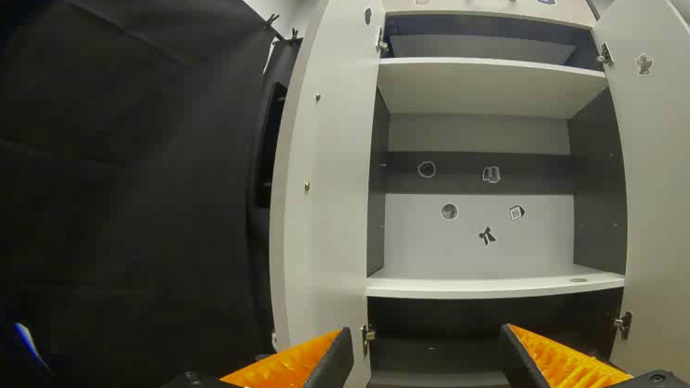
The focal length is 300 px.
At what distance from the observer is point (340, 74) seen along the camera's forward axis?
1.280ft

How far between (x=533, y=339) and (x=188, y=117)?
103.6cm

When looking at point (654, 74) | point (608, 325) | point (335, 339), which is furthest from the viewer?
point (608, 325)

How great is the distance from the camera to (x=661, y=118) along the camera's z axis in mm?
216

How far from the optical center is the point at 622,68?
0.985ft

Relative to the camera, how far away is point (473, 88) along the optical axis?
562 millimetres

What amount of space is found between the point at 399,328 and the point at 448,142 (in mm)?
549

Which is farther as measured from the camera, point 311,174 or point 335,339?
point 311,174

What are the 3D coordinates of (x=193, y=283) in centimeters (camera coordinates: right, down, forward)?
(-48.5, 28.9, 79.1)

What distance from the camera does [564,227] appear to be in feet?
1.991

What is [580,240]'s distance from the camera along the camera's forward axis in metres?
0.533

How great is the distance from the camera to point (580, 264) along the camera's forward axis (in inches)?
20.41

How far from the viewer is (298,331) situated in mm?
261

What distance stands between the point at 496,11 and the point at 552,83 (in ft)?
0.793

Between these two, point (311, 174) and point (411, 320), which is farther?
point (411, 320)

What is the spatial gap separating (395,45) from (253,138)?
671mm

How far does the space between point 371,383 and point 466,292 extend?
26.6 centimetres

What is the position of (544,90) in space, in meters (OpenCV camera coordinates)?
(0.405, -0.263, 0.494)

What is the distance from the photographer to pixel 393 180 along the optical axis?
29.51 inches

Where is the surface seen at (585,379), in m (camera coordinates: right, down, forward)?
(0.079, 0.079, 0.061)

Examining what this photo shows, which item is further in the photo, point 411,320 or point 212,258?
point 212,258

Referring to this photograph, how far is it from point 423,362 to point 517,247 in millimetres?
404

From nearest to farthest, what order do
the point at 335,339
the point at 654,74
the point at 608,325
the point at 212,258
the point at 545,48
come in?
the point at 335,339 → the point at 654,74 → the point at 608,325 → the point at 545,48 → the point at 212,258
